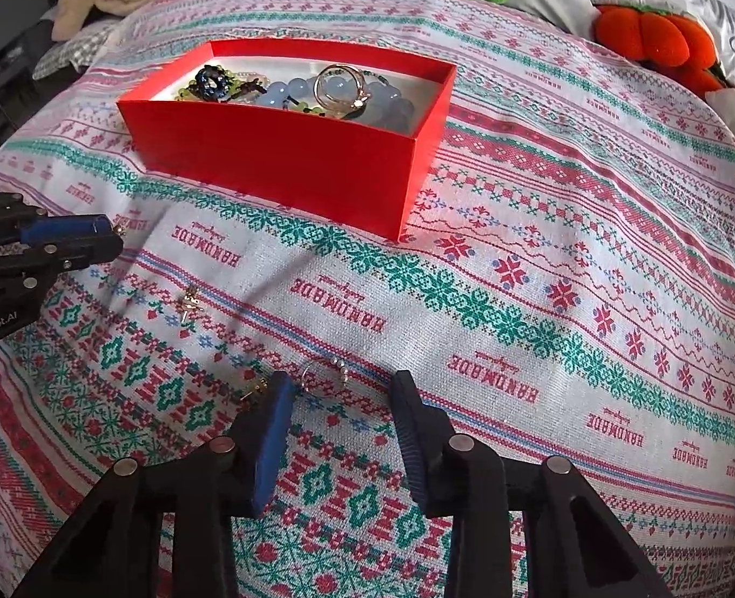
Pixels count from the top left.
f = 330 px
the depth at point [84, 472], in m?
0.084
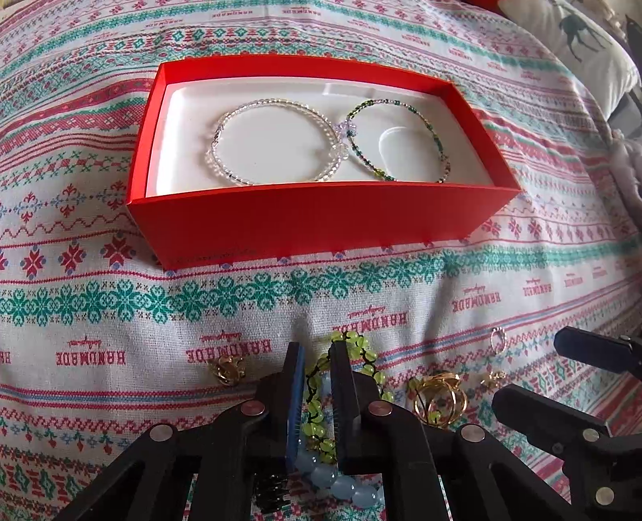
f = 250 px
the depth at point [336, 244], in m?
0.143
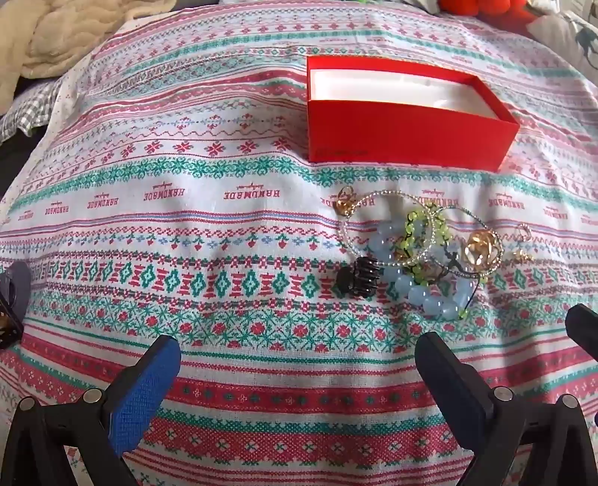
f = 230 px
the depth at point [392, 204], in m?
0.188
